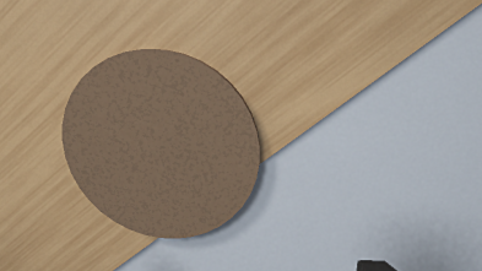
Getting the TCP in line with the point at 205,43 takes 0.7cm right and 4.6cm up.
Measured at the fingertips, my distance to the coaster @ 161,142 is 7.4cm.
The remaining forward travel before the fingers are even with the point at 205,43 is 7.7cm.
